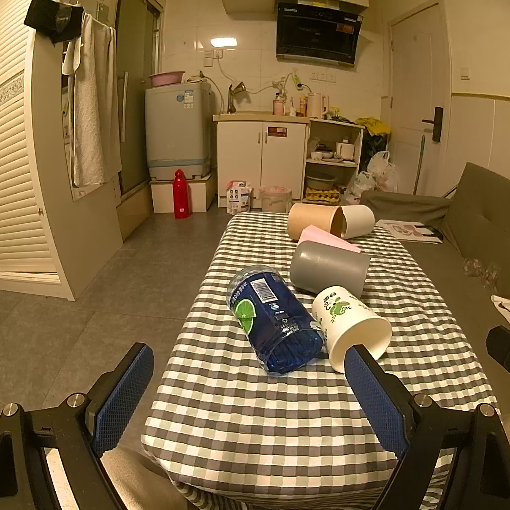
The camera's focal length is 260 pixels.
What horizontal direction, left or right, takes the washing machine at (x=177, y=130) to the grey cup at (x=327, y=271) in this picture? Right.
To get to the tan cup at (x=313, y=220) in this view, which way must the washing machine at (x=177, y=130) slide, left or right? Right.
What horizontal direction, left or right, takes the white cup at (x=359, y=220) to the blue plastic cup at (x=272, y=320) in this picture? Left.
